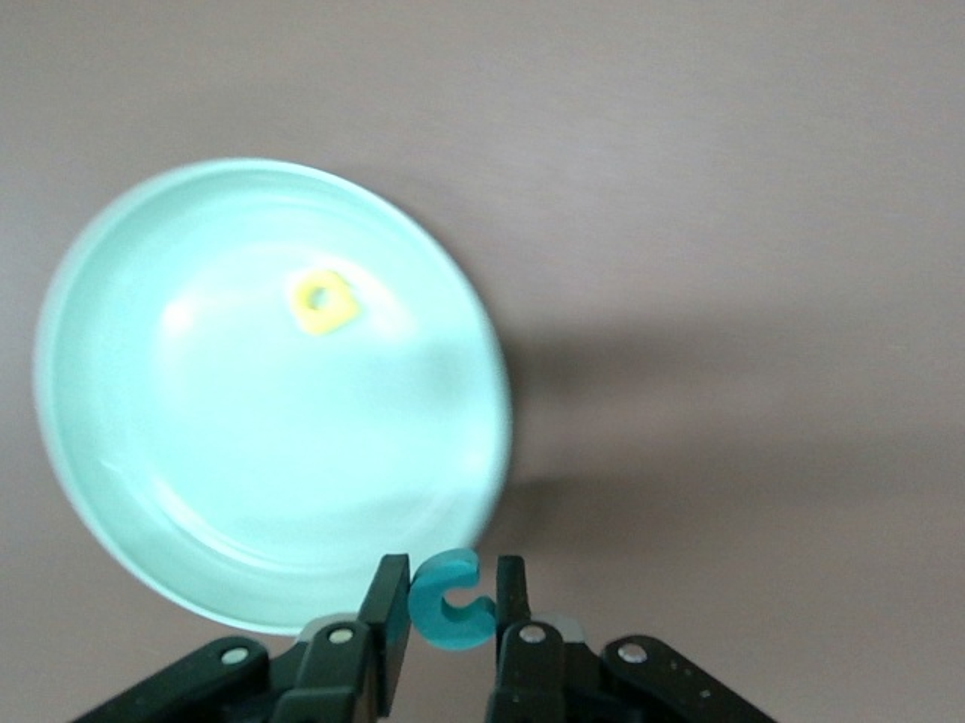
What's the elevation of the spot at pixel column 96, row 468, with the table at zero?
The spot at pixel column 96, row 468 is 2 cm above the table.
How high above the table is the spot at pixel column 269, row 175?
Measured up from the table, the spot at pixel column 269, row 175 is at 2 cm.
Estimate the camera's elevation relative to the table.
The camera is 24 cm above the table.
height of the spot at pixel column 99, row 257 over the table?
Relative to the table, the height of the spot at pixel column 99, row 257 is 2 cm.
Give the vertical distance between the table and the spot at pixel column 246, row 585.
Measured up from the table, the spot at pixel column 246, row 585 is at 2 cm.
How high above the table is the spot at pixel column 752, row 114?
The spot at pixel column 752, row 114 is 0 cm above the table.
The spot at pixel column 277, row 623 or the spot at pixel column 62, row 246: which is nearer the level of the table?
The one that's lower is the spot at pixel column 62, row 246.
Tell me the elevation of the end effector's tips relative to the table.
The tool tip's height over the table is 9 cm.
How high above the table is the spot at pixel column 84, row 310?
The spot at pixel column 84, row 310 is 2 cm above the table.
